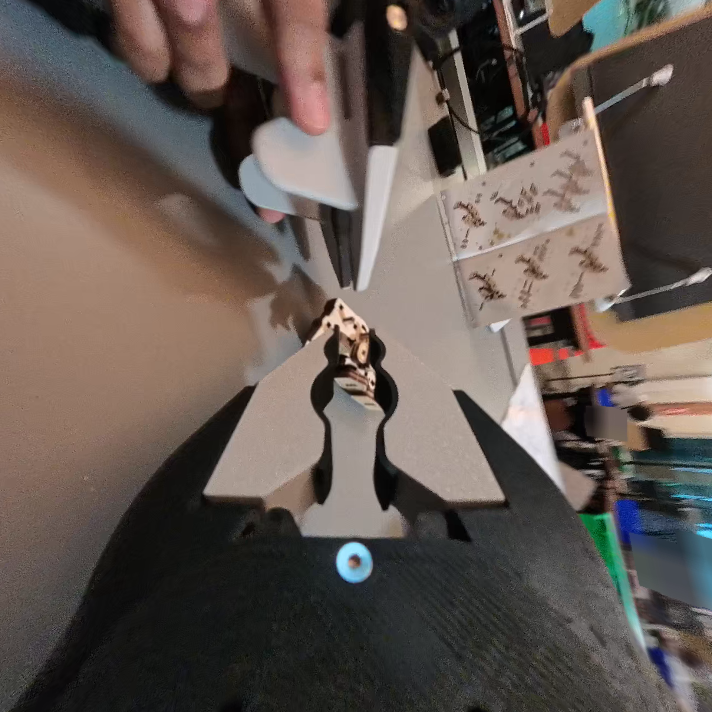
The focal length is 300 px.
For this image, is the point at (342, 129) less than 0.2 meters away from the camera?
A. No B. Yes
B. Yes
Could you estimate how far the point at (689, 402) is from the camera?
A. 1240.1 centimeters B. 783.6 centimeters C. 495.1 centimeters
C. 495.1 centimeters
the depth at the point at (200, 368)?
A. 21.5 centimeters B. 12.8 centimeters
B. 12.8 centimeters
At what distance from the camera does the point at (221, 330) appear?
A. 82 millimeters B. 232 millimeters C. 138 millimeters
C. 138 millimeters
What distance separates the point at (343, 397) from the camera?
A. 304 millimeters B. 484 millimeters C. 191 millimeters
C. 191 millimeters
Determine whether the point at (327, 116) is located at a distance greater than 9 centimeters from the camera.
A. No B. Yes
B. Yes
